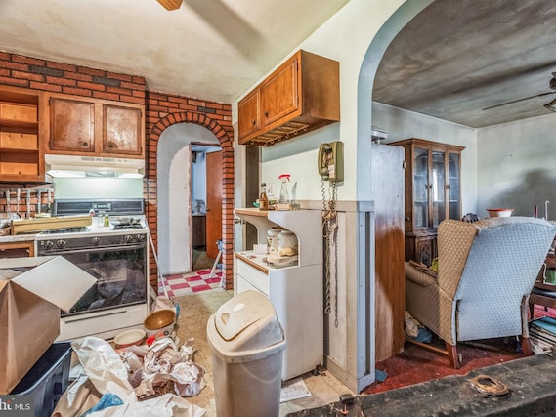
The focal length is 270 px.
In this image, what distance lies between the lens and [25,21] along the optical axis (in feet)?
6.55

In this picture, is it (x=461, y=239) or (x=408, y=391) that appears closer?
(x=408, y=391)

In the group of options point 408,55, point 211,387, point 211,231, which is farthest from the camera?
point 211,231

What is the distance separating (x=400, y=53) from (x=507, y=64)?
1.21m

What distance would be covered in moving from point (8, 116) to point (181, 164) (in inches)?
79.4

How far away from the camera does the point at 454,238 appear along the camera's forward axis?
182 centimetres

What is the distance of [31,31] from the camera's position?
6.93 ft

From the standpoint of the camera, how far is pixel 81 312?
2253 mm

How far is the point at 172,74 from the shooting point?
9.23ft

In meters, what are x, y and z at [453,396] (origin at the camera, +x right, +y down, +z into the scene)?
(0.44, 0.47, 0.67)

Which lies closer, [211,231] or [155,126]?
[155,126]

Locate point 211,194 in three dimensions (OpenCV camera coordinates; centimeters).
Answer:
(-126, -26, 512)

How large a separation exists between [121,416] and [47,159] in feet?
7.62

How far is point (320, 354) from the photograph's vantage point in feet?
6.24

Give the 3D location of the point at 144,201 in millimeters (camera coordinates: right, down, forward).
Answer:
(-1608, -81, 3238)

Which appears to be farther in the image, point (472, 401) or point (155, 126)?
point (155, 126)

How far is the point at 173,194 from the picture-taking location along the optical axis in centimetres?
423

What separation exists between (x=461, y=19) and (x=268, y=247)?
7.38 feet

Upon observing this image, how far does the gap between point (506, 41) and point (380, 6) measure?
1559mm

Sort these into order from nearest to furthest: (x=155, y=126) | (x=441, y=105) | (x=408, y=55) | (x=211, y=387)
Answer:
(x=211, y=387), (x=408, y=55), (x=155, y=126), (x=441, y=105)

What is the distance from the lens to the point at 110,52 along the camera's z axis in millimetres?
2401

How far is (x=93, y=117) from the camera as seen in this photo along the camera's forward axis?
2641 millimetres

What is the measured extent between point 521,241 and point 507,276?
281mm
